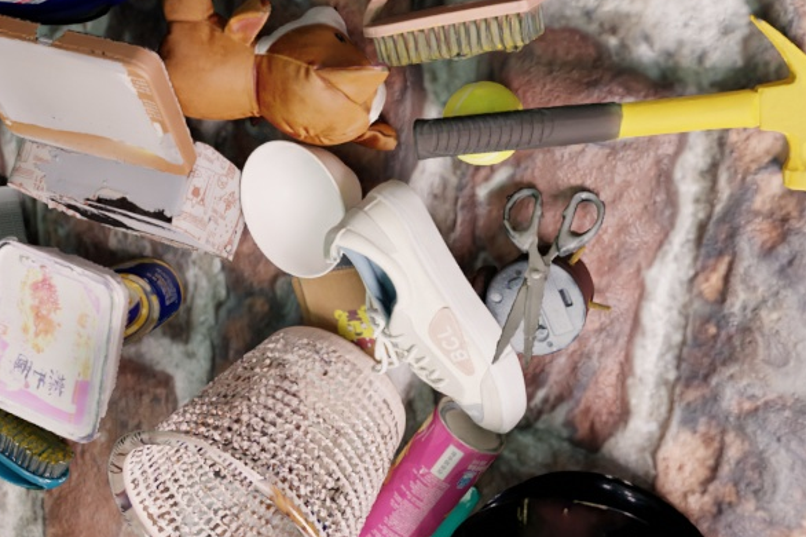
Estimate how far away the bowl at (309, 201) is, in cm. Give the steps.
Opposite edges: (301, 144), (301, 278)
Physical size ≈ 11.3 cm
Size in the image = 278 - 144 = 134 px
Focal length ≈ 1260 px
Distance = focal length · physical size / size in the image = 1260 · 11.3 / 134 = 106.3 cm
